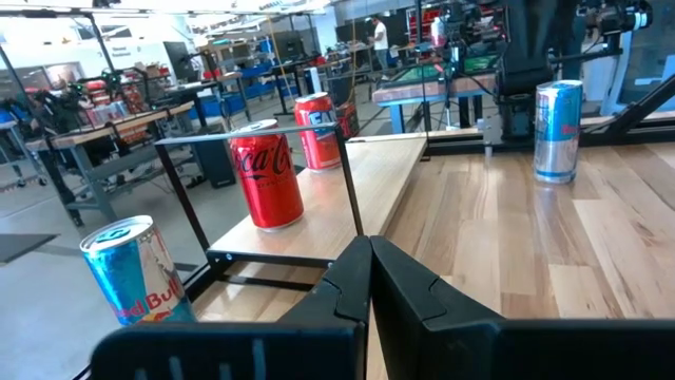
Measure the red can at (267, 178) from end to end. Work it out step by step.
Actual size: about 11.2 cm
Edge pixels: (257, 136), (279, 228)
Size in the image = sqrt((279 - 257)^2 + (228 - 136)^2) = 95 px
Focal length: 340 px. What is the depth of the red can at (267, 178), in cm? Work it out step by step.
Depth = focal length * actual size / size in the image = 340 * 11.2 / 95 = 40.1 cm
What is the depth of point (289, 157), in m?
0.405
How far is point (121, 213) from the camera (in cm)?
319.1
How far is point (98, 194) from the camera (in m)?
2.828
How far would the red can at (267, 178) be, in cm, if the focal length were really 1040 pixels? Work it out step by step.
Depth = focal length * actual size / size in the image = 1040 * 11.2 / 95 = 122.6 cm
